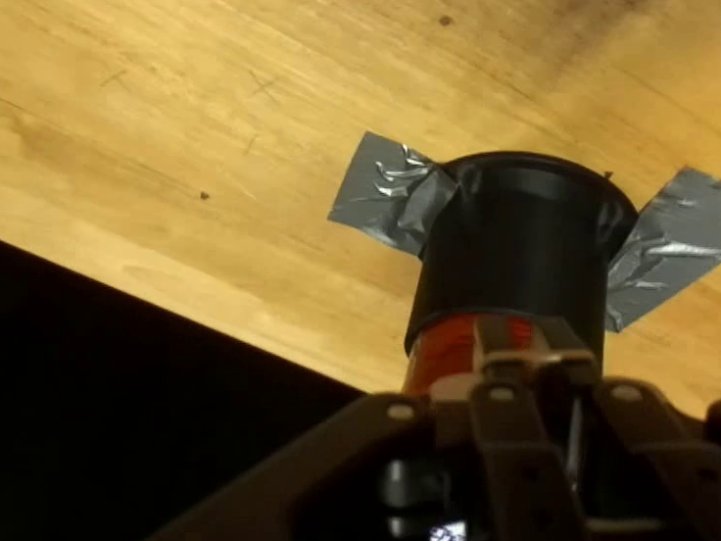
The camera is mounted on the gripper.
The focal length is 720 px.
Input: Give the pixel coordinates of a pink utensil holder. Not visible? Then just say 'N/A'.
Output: N/A
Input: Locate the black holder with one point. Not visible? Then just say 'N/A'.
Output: (516, 248)
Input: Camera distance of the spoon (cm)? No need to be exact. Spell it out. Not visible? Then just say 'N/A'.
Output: N/A
